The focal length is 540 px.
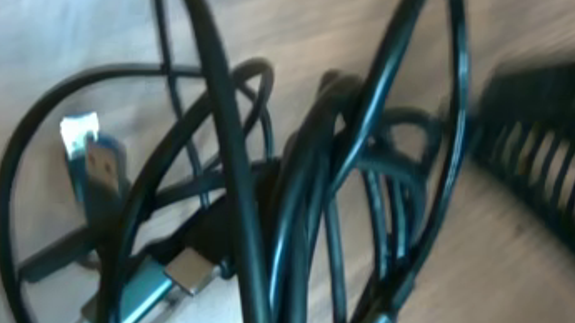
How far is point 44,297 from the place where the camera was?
257 mm

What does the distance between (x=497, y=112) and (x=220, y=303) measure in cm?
17.6

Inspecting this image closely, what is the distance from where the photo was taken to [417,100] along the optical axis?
0.335 m

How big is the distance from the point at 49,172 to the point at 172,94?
0.070 m

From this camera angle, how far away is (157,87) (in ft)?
0.897

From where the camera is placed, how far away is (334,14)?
31.0cm

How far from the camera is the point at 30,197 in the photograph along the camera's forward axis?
253 mm

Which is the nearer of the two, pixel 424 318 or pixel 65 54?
pixel 65 54

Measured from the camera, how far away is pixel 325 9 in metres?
0.308

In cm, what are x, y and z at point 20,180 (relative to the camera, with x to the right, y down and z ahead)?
(-12.5, 0.9, 25.1)

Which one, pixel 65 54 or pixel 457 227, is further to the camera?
pixel 457 227

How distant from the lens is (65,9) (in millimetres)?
255

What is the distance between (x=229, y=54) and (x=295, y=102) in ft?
0.149

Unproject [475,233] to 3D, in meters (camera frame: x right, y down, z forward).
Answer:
(0.126, 0.049, 0.362)

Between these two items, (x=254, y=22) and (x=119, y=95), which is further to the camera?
(x=254, y=22)

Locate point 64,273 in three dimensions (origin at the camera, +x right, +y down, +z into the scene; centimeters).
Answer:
(-11.0, 5.5, 26.0)

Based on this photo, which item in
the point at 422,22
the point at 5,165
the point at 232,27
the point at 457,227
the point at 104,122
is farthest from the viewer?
the point at 457,227

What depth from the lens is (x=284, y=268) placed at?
91 mm

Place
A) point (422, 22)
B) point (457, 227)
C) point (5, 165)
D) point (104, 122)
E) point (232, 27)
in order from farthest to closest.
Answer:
1. point (457, 227)
2. point (422, 22)
3. point (232, 27)
4. point (104, 122)
5. point (5, 165)

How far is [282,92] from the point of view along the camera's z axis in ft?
0.986

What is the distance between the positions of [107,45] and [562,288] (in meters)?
0.355

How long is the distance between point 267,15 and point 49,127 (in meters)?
0.125

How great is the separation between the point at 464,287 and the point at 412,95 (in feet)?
0.444
